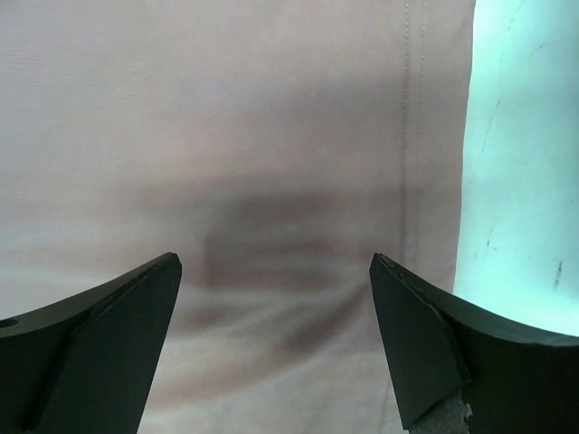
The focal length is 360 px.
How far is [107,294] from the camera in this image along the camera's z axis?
95 millimetres

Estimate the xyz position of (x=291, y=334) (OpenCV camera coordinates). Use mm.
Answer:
(1, 60, 191)

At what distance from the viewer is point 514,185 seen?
161mm

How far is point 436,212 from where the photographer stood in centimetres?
16.6

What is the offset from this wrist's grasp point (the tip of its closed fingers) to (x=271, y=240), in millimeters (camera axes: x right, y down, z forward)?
(-2, -8, 23)

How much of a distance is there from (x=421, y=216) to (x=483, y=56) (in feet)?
0.23

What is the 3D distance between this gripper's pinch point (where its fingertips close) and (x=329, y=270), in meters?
0.04

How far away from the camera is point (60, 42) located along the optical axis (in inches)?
5.68

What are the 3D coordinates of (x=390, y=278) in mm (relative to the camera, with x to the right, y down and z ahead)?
(35, 19, 122)

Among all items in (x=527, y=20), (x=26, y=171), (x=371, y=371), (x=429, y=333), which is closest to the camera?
(x=429, y=333)

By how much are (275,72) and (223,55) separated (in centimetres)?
2.2

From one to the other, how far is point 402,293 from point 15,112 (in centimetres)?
17.6

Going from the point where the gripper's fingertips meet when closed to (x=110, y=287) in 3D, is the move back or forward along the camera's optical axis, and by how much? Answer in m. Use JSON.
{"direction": "back", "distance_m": 0.049}

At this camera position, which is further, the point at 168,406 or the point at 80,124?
the point at 168,406

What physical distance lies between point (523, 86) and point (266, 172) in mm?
114

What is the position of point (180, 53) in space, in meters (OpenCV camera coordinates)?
(-0.045, -0.070, 0.145)

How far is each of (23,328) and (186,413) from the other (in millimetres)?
171

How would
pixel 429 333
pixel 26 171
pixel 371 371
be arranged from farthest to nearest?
pixel 371 371, pixel 26 171, pixel 429 333

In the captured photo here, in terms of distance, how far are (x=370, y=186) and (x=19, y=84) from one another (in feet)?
0.52

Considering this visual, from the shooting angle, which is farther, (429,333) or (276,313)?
(276,313)

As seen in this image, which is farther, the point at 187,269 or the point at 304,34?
the point at 187,269

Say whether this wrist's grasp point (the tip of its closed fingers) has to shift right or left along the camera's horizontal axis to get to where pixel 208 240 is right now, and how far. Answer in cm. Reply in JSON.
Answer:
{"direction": "left", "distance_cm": 3.3}

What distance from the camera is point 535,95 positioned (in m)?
0.15

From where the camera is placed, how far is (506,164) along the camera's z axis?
0.16 meters

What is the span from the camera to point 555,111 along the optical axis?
0.489 feet

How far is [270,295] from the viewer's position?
0.600 ft

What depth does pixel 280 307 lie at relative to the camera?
0.18 meters
